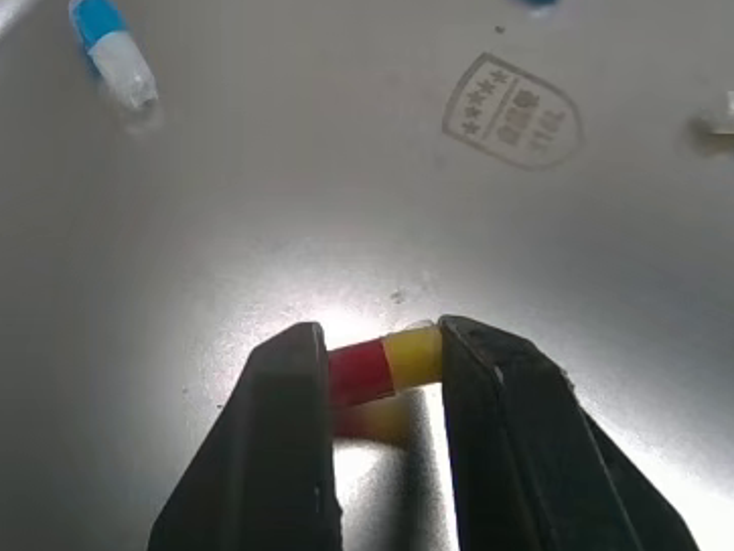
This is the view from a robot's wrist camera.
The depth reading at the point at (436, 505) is 109 mm.
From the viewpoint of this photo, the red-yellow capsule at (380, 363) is 103 mm away.
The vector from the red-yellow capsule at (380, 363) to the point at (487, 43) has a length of 73 mm.
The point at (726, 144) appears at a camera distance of 145 mm.
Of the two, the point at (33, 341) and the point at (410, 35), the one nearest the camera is the point at (33, 341).
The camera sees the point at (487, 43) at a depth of 148 mm.
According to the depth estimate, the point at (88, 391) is 110 mm from the camera.
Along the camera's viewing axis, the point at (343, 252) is 125 mm out.
